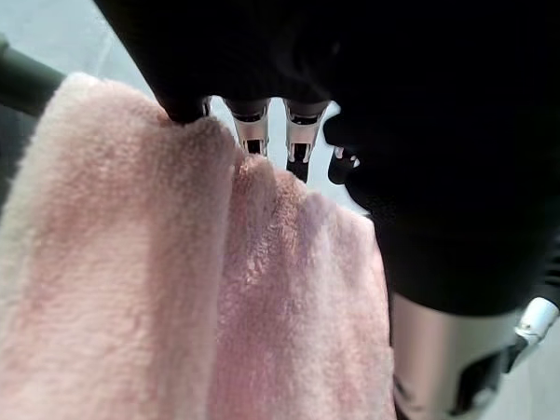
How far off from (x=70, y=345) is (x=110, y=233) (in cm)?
3.9

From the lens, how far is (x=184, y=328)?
0.103 meters

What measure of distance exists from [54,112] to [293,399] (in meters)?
0.159

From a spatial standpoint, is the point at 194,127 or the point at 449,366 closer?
the point at 449,366

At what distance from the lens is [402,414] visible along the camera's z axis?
7.2cm

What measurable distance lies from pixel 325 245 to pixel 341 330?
51 mm

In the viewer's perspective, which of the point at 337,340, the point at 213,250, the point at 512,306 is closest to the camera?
the point at 512,306

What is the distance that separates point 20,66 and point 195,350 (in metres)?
0.153

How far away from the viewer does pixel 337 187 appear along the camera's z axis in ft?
1.076

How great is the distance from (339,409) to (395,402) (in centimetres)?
9.2

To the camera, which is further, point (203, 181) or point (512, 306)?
point (203, 181)

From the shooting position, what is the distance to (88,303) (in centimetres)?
9.8

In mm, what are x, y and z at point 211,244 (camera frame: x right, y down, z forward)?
(-27, 14, 116)

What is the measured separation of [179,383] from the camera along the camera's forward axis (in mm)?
97

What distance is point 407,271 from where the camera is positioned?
2.36 inches

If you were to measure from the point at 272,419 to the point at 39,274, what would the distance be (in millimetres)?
111

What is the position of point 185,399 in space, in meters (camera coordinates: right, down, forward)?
(-0.032, 0.065, 0.097)

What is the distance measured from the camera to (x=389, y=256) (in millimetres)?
63

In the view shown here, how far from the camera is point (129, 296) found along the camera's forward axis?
0.101 m

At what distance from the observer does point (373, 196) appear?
6.0 centimetres

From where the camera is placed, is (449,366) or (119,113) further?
(119,113)

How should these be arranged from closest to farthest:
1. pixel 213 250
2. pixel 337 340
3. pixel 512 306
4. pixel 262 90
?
pixel 512 306
pixel 262 90
pixel 213 250
pixel 337 340

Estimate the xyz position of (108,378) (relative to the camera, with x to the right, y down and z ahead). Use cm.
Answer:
(-5.4, 5.3, 8.9)
